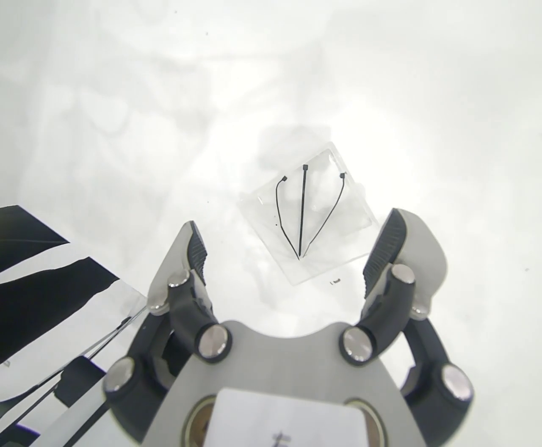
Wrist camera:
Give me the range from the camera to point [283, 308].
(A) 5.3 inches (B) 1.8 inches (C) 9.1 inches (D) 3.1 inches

(C)

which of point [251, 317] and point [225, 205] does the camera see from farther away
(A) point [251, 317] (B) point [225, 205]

(A)

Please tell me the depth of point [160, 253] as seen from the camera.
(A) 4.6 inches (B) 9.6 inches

(B)

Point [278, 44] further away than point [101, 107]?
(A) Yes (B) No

(B)

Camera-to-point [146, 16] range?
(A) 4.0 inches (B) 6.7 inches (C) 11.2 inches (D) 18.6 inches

(B)

